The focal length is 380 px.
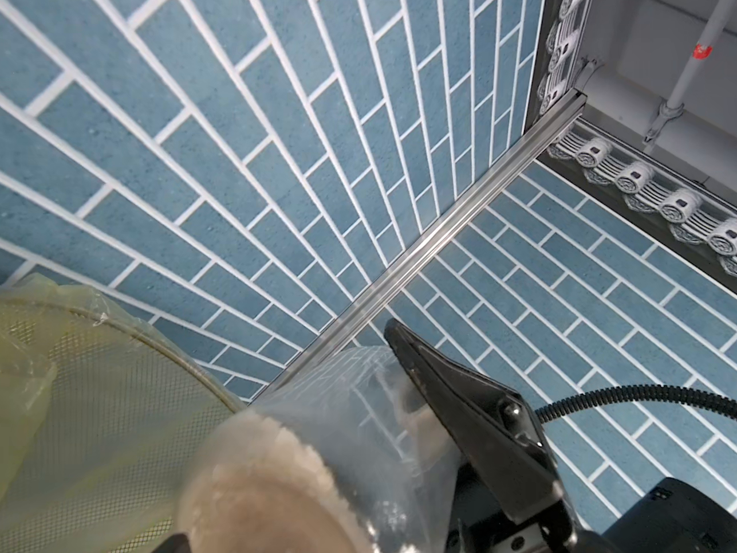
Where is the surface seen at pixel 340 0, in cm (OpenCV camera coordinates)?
(-2.3, -21.9, 35.7)

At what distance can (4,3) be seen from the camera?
0.770 feet

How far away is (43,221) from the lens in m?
0.30

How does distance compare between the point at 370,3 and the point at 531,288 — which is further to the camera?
the point at 531,288

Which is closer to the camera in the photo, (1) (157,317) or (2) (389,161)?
(1) (157,317)

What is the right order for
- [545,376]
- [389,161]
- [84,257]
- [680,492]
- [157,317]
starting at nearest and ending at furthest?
[680,492], [84,257], [157,317], [389,161], [545,376]

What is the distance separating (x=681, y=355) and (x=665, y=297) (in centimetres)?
8.5

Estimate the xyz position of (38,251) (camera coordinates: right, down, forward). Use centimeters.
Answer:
(-25.7, -1.7, 31.2)

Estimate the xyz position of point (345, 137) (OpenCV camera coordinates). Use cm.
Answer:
(-2.6, -14.4, 45.4)

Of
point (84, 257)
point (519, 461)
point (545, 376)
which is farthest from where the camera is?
point (545, 376)

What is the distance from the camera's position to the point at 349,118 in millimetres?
441

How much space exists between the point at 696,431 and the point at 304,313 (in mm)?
587

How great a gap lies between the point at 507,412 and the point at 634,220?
25.21 inches

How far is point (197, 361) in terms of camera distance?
51.4 centimetres

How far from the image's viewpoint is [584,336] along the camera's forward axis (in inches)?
23.24

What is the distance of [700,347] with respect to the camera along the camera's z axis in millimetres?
539

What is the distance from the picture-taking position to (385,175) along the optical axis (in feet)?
1.77

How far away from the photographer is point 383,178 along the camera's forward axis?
21.27 inches

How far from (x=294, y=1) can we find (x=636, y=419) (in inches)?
24.73

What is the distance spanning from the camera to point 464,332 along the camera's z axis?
64.7 centimetres

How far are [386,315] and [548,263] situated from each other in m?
0.29

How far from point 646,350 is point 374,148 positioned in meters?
0.48

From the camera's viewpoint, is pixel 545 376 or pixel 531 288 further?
pixel 531 288
